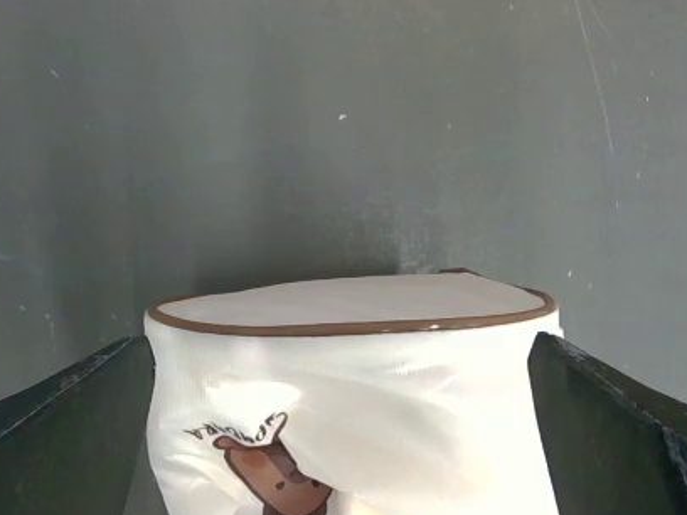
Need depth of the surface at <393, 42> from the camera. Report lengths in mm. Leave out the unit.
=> 365
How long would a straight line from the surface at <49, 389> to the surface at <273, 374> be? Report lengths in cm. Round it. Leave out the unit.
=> 12
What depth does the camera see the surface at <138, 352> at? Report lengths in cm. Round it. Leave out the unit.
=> 14
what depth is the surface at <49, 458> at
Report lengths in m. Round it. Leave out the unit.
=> 0.10
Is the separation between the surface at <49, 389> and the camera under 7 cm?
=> no
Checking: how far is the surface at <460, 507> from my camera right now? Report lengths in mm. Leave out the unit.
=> 228
